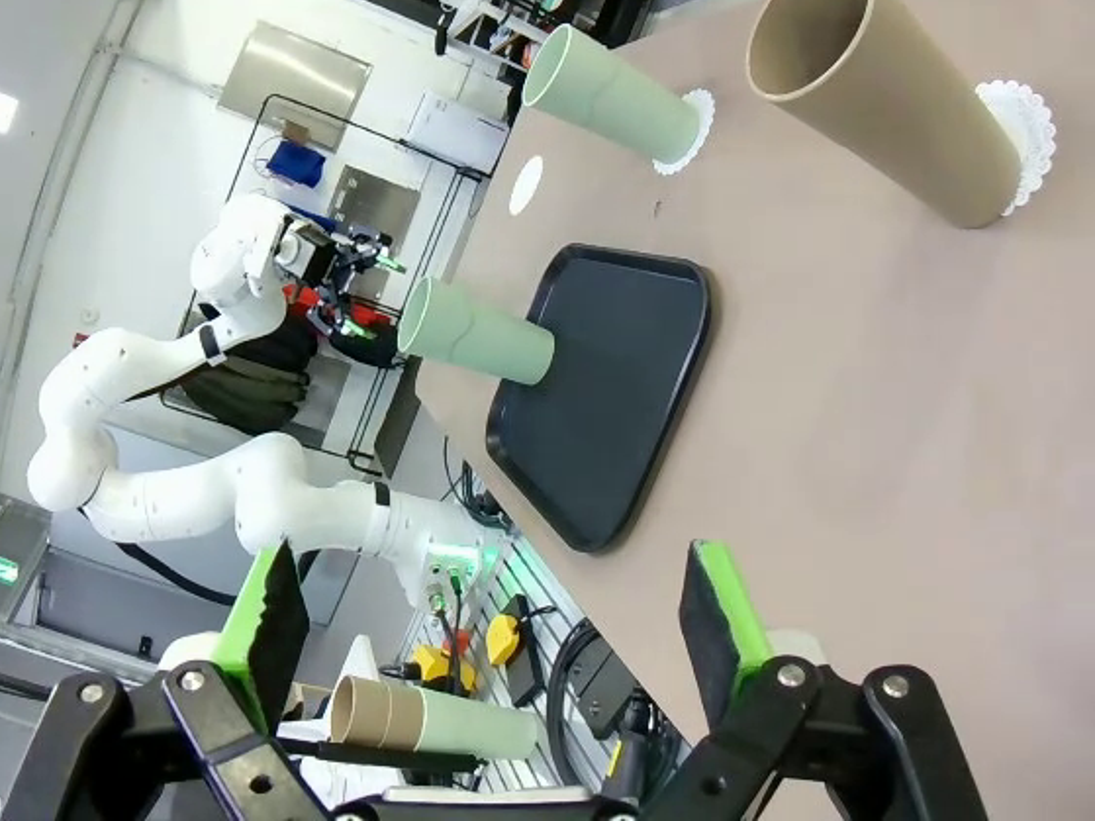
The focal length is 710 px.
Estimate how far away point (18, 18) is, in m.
2.450
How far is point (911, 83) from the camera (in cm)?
25.2
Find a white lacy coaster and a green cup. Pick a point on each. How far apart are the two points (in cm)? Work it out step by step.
White lacy coaster: at (1013, 104), depth: about 30.7 cm
Green cup: at (449, 326), depth: about 72.2 cm
Offset across the image: about 35.7 cm
Depth offset = 72.2 - 30.7 = 41.5 cm
Straight-line distance = sqrt(offset across the image^2 + depth offset^2) = sqrt(35.7^2 + 41.5^2) = 54.7 cm
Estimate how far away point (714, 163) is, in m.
0.597
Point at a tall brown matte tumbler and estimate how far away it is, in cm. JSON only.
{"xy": [902, 91], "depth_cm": 25.5}
